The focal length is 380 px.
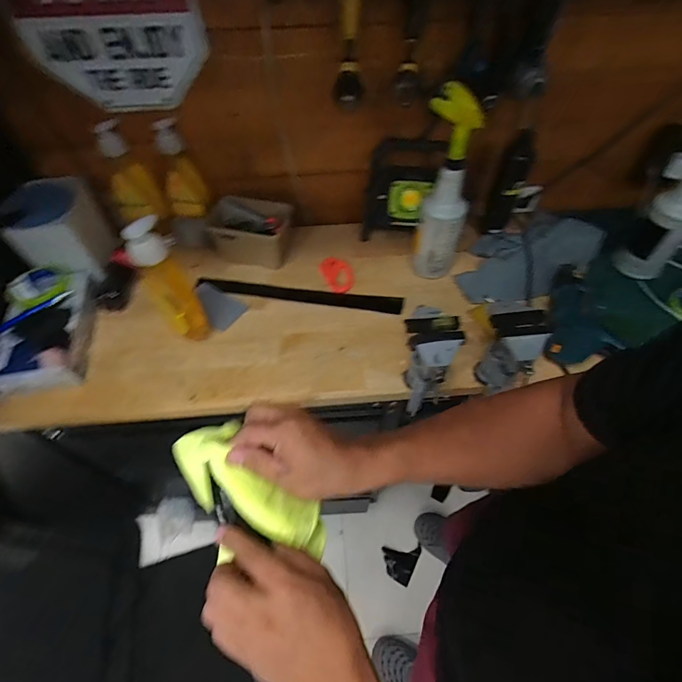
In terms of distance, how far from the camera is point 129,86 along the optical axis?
0.69 meters

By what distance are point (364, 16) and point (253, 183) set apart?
0.38m

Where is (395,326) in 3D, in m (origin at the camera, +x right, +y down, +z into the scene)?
(0.103, -0.027, 0.726)

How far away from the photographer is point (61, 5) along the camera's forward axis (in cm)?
61.4

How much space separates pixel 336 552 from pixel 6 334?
1.03m

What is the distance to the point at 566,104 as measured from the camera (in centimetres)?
73.9

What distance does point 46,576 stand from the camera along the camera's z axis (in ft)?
3.51

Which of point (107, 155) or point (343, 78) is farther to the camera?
point (107, 155)

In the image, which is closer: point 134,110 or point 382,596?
point 134,110

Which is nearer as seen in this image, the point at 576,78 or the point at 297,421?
the point at 297,421

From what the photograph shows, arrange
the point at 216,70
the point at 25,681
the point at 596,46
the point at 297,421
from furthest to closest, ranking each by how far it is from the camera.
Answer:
the point at 25,681 → the point at 216,70 → the point at 596,46 → the point at 297,421

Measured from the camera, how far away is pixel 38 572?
1.06 m

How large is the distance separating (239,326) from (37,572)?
994 mm

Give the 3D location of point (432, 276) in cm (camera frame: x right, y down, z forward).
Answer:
(18.7, -13.2, 78.7)

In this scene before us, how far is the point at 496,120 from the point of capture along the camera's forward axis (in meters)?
0.71

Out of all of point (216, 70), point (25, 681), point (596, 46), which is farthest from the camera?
point (25, 681)

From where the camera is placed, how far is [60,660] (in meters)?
1.04

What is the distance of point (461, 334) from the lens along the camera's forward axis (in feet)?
1.74

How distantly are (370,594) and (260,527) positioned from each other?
3.344 ft

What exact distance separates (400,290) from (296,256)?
0.22m

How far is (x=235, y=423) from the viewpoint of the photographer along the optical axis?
0.40m

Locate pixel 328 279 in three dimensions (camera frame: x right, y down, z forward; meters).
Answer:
(-0.026, -0.125, 0.783)

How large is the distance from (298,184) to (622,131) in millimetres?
662
